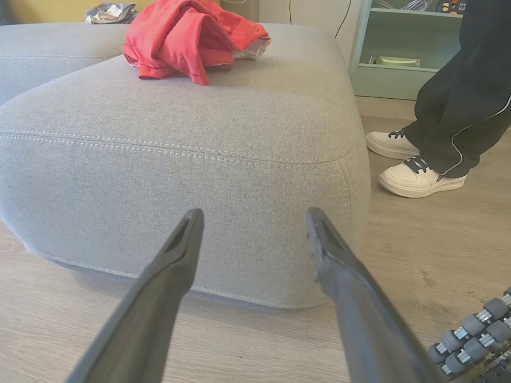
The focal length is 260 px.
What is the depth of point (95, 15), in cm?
91.7
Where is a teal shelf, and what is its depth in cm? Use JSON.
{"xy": [393, 53], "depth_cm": 151.9}
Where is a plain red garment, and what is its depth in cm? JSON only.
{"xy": [189, 37], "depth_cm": 31.1}
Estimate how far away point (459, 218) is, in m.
0.705
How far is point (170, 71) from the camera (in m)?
0.377
